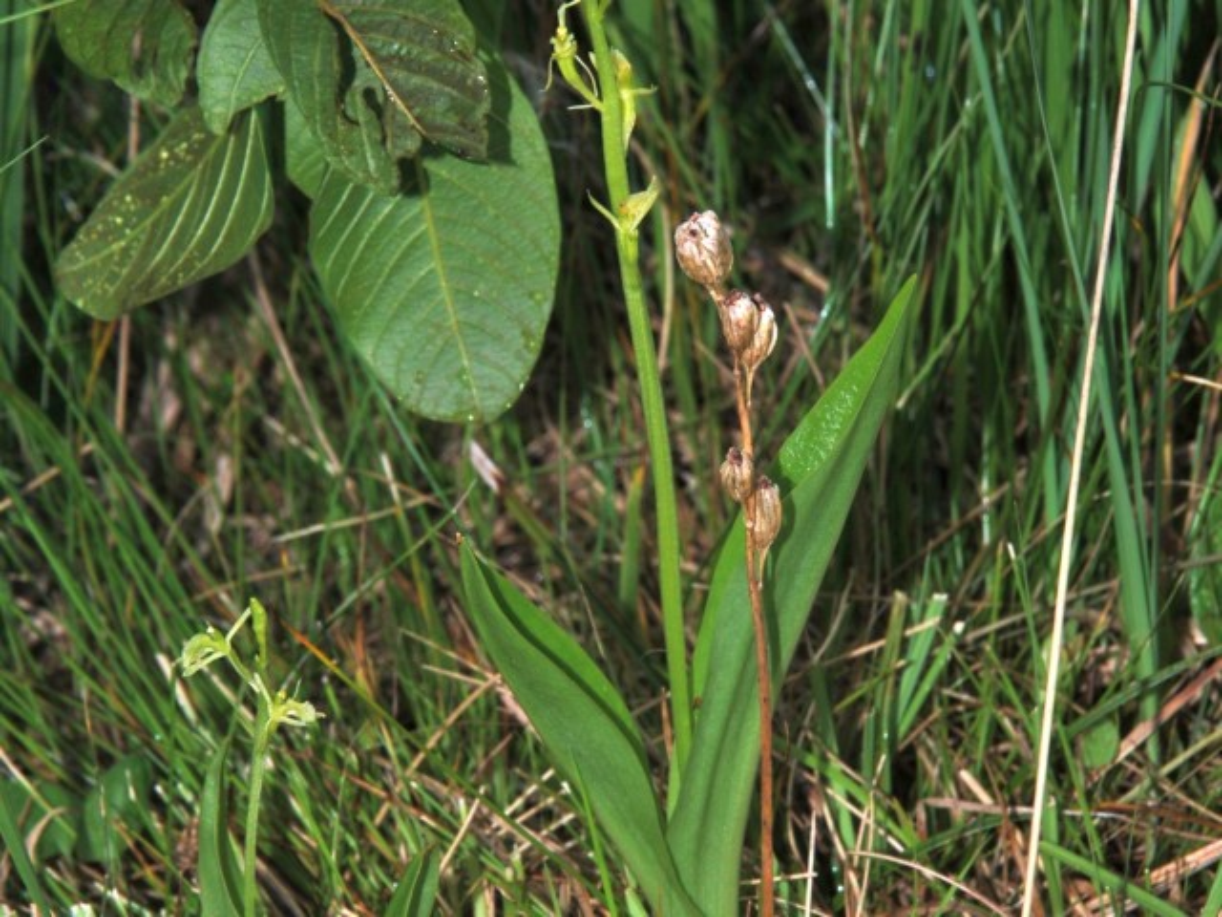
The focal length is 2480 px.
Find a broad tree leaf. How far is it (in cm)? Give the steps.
Pixel: (447, 268)
Endpoints: (409, 405), (508, 77)
Size in pixels = sqrt((508 - 409)**2 + (405 - 77)**2) = 343 px
Physical size ~ 5.9 cm
Distance from the camera = focal length * physical size / size in pixels = 2480 * 5.9 / 343 = 42.7 cm
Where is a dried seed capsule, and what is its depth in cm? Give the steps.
Pixel: (703, 251)
Endpoints: (694, 214), (716, 293)
Size in pixels = sqrt((716 - 694)**2 + (293 - 214)**2) = 82 px
Physical size ~ 1.1 cm
Distance from the camera = focal length * physical size / size in pixels = 2480 * 1.1 / 82 = 33.3 cm
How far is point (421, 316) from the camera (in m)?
0.426
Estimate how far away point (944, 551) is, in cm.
51.4
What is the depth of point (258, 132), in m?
0.425
